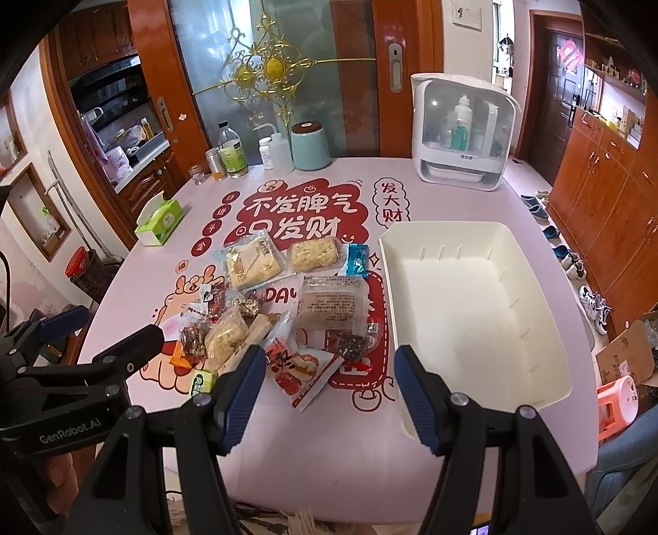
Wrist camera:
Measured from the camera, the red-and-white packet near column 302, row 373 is 29.8 cm away.
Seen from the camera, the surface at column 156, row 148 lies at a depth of 126.7 cm.
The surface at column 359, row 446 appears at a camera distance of 26.5 cm.
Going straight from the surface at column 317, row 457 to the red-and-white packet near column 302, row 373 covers 11.5 cm.
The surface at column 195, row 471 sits 4.7 cm from the camera.
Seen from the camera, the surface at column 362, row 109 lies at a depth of 61.7 cm.
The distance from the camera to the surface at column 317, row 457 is 26.1 cm.
